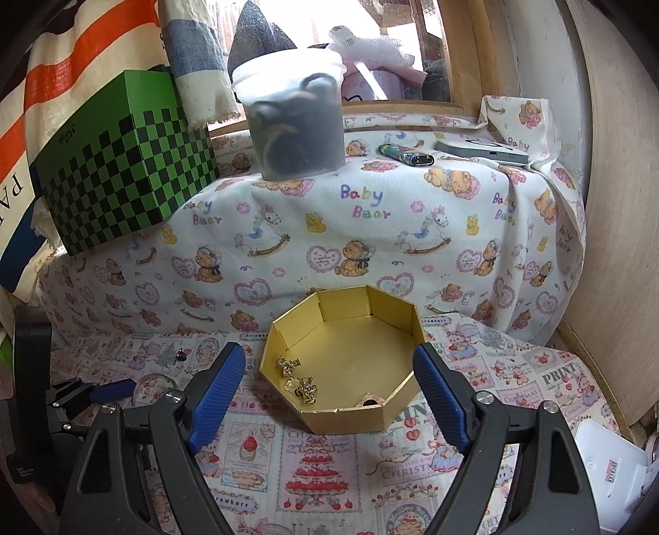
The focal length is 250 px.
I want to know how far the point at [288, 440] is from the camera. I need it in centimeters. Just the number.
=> 15.6
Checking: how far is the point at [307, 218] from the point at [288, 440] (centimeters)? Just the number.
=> 16.9
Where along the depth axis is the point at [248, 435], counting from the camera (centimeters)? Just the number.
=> 16.0
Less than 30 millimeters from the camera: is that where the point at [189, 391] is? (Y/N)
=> N
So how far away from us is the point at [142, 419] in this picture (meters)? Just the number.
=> 0.055
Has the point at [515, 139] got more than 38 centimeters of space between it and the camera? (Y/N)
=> N
